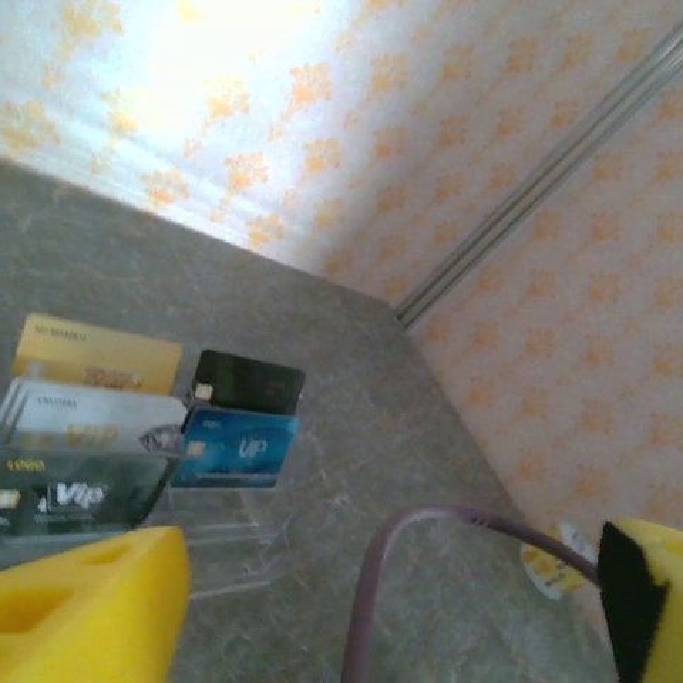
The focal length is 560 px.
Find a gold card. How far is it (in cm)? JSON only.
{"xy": [96, 356], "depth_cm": 29.9}
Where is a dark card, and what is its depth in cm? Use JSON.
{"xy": [70, 495], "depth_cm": 28.9}
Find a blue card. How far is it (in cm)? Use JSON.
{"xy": [241, 448], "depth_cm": 37.1}
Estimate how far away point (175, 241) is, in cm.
63.0
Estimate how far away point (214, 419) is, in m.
0.348
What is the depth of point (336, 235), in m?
0.804
